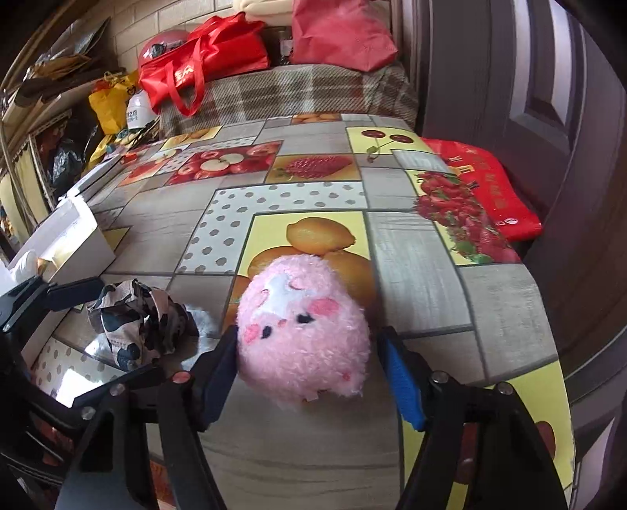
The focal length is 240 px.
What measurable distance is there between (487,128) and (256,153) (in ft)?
1.917

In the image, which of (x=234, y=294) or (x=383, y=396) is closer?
(x=383, y=396)

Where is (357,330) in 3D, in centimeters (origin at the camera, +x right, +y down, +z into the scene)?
(1.8, 2.5, 9.0)

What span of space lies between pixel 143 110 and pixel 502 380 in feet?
3.457

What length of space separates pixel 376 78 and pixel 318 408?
60.2 centimetres

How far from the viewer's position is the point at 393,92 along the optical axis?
438mm

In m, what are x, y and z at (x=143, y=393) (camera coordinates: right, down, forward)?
(-0.061, 0.047, 0.064)

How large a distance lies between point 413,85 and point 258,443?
27.59 inches

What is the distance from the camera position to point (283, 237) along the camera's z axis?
0.623 feet

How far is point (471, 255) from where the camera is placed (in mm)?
155

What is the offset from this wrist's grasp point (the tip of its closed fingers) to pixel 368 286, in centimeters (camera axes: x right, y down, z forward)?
(3.6, -2.3, 2.0)

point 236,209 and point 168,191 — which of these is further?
point 168,191

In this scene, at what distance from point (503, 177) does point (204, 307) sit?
0.607m

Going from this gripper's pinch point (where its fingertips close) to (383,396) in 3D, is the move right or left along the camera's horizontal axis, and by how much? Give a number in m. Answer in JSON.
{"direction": "right", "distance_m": 0.035}

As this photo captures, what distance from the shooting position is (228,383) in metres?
0.086

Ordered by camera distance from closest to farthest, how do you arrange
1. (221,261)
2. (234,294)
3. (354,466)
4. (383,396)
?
(354,466), (383,396), (234,294), (221,261)

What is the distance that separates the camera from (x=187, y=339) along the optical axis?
134 mm

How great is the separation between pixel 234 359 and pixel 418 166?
28.6cm

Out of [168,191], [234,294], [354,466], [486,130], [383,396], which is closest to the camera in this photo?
[354,466]

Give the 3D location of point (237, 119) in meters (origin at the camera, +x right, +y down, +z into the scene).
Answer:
(-0.200, -0.402, 0.552)

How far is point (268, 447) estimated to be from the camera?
0.297 ft

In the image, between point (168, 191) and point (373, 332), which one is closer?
point (373, 332)

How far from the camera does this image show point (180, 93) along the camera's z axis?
46.6 centimetres

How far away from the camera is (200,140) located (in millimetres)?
414

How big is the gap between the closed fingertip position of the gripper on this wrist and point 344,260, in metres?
0.059

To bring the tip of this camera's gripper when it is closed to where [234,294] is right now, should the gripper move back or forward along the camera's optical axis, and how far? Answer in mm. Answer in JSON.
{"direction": "forward", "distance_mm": 27}

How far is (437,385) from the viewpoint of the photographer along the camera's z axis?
0.067 m
